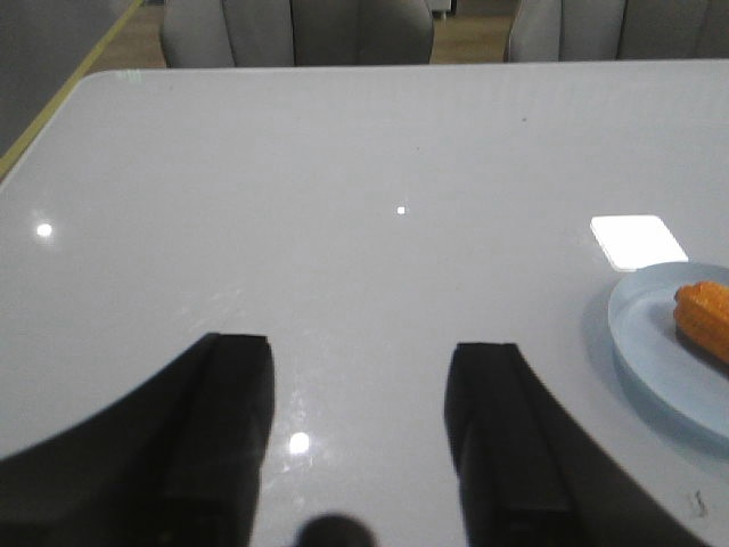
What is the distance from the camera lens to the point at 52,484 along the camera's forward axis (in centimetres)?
6.7

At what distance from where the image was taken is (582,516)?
6.9 centimetres

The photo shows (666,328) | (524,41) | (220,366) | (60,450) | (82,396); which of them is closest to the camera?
(60,450)

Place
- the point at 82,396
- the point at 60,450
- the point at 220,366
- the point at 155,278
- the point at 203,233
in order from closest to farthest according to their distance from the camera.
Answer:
the point at 60,450 < the point at 220,366 < the point at 82,396 < the point at 155,278 < the point at 203,233

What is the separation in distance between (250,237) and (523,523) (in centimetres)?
50.6

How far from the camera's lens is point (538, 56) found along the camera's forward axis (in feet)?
3.189

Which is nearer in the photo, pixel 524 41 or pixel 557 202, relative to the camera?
pixel 557 202

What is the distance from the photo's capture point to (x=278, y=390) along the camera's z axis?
41.7 centimetres

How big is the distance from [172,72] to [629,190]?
660 mm

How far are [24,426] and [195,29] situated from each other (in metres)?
0.765

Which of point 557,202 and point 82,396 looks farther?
point 557,202

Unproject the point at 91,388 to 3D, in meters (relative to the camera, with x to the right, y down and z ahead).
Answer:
(-0.204, 0.104, 0.420)

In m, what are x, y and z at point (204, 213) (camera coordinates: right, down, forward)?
(-0.169, -0.036, 0.586)

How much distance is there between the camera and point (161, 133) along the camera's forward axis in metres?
0.714

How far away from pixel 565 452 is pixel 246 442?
46mm

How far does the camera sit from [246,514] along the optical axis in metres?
0.080

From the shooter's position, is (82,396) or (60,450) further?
(82,396)

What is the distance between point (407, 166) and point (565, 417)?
58.0 cm

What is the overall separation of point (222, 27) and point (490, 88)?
1.676 feet

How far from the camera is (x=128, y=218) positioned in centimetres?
57.9

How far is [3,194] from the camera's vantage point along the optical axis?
613mm

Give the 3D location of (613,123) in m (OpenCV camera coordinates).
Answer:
(0.321, -0.161, 0.730)

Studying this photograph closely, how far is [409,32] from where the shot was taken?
1.014 metres
